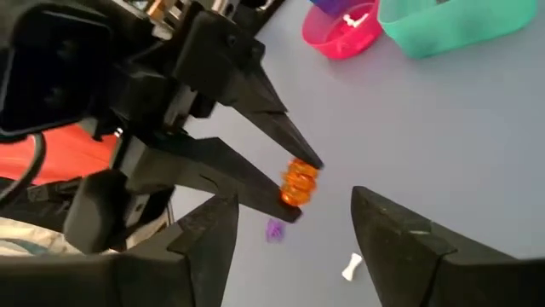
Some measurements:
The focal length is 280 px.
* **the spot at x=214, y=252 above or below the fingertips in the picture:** below
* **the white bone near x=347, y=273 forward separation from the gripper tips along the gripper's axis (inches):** 4
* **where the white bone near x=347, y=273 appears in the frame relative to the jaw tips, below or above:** below
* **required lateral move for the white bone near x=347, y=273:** right
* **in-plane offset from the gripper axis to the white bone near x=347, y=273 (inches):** right by 2, down by 6
